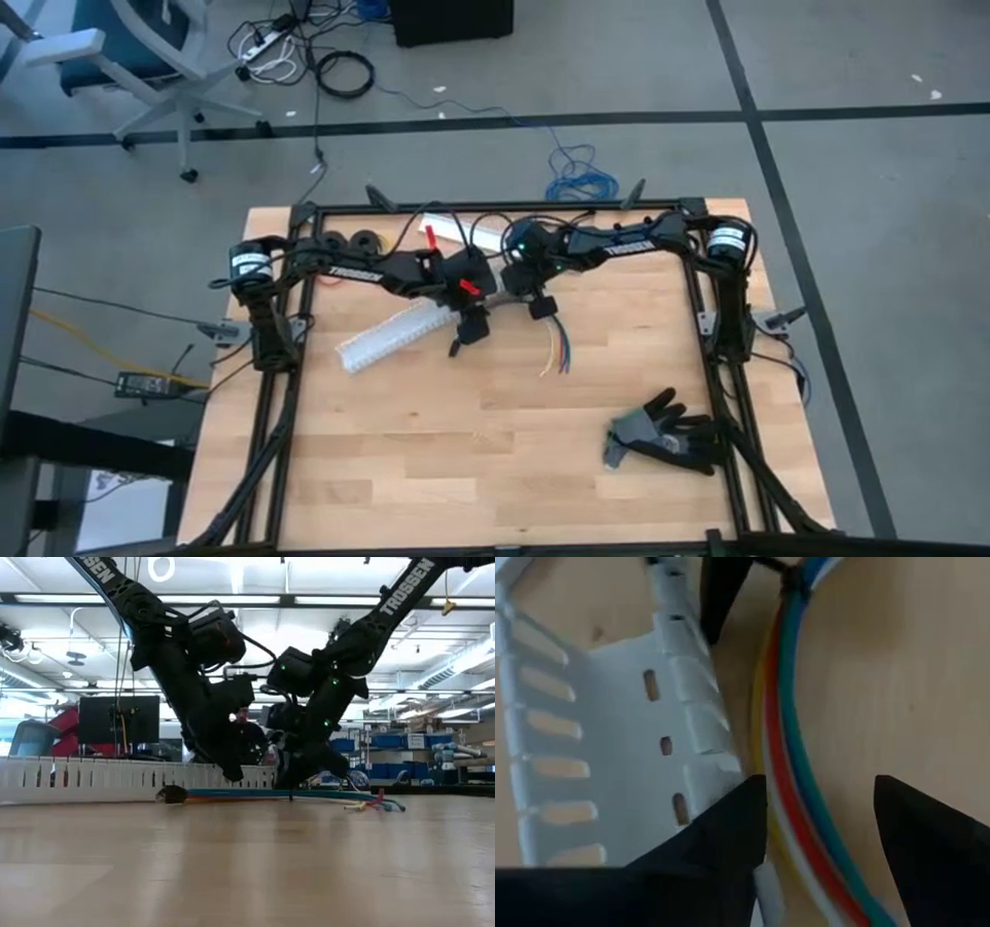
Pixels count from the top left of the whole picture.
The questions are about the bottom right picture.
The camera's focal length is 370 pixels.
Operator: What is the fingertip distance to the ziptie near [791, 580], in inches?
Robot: 3.6 inches.
